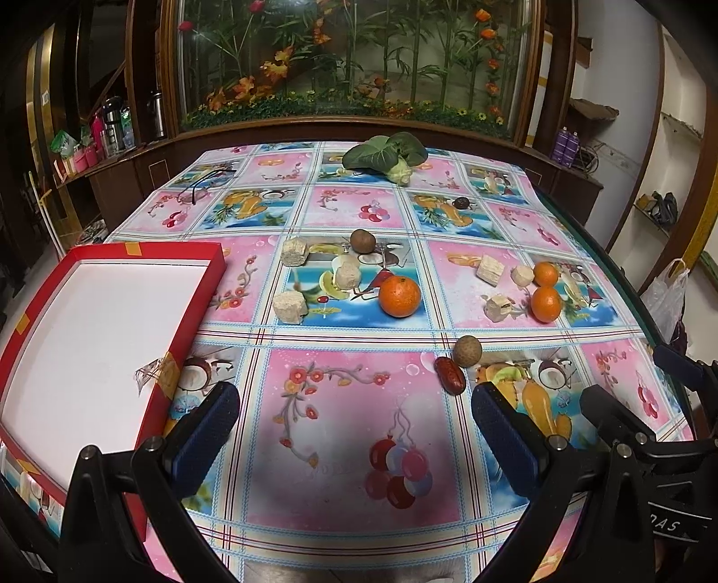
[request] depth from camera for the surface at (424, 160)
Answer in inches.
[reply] Its depth is about 17.2 in.
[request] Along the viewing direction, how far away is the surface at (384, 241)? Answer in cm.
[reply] 29.8 cm from the camera.
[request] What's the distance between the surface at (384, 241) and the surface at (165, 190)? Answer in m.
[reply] About 0.411 m, straight-line.
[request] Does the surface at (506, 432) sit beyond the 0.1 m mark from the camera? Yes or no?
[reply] no
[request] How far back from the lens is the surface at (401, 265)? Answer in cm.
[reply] Maybe 27.1 cm.
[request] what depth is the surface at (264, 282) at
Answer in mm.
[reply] Its depth is about 246 mm.
